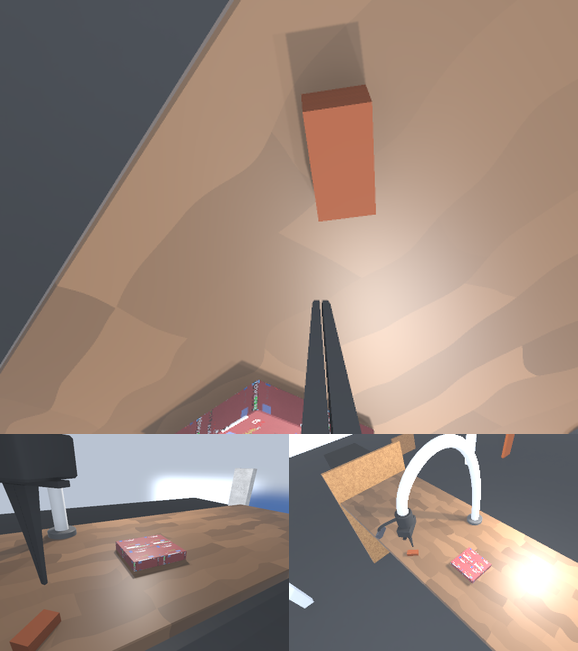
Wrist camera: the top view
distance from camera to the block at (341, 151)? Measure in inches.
7.3 in
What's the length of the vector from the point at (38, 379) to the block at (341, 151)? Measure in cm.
29.9 cm
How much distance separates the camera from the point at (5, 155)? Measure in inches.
43.4 in
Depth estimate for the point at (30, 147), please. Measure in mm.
1089 mm
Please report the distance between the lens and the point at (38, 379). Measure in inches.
13.0 in
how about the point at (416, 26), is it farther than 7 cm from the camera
Yes
